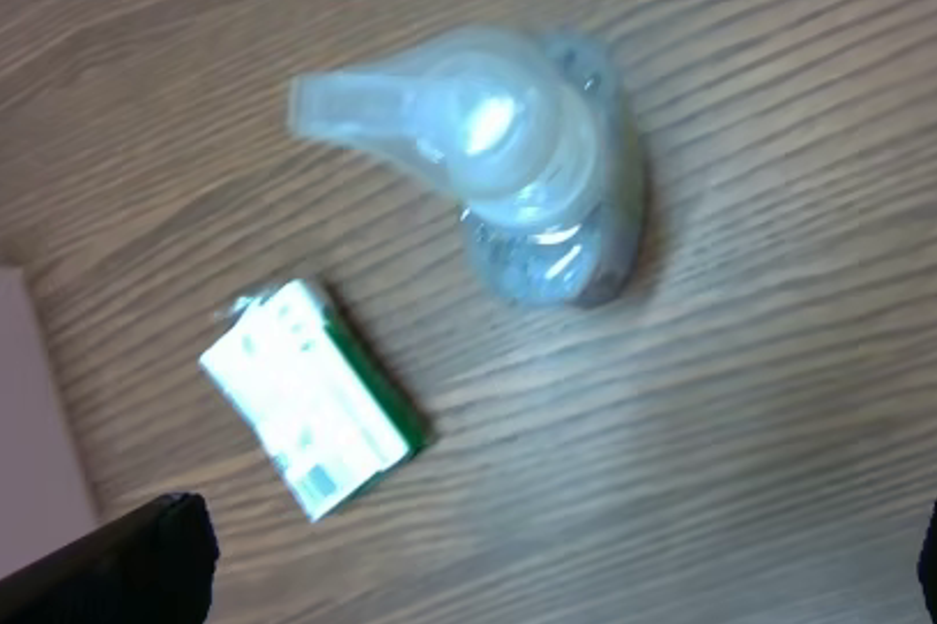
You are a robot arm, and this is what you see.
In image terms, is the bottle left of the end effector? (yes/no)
Yes
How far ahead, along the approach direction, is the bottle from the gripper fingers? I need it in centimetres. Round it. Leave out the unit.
8
